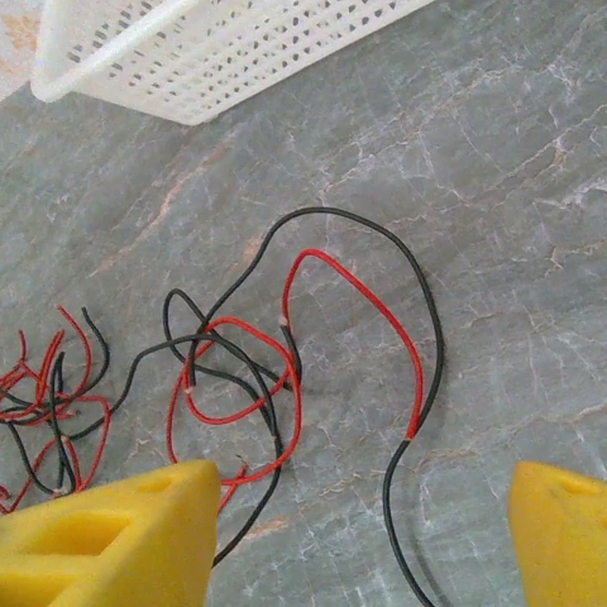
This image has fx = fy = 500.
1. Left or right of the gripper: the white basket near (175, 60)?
I'm going with left.
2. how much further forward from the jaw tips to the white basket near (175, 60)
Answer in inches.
Something like 10.3in.
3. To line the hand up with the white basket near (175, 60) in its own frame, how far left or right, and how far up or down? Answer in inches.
It's 4.5in left and 2.9in up in the gripper's frame.
